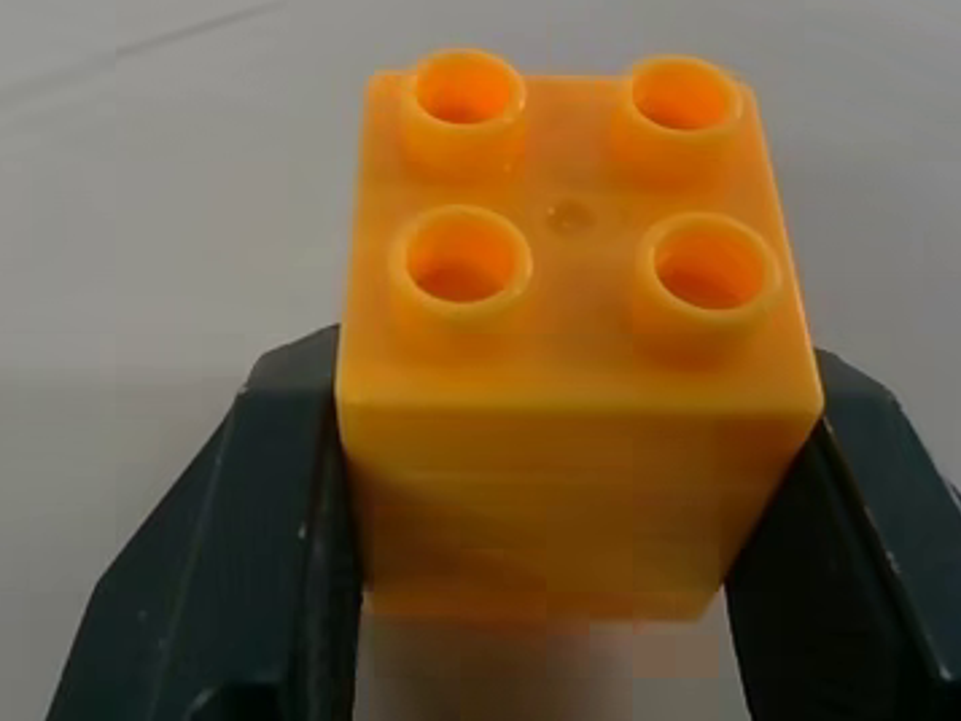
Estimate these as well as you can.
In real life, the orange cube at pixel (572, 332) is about five centimetres long.
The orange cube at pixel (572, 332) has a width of three centimetres.
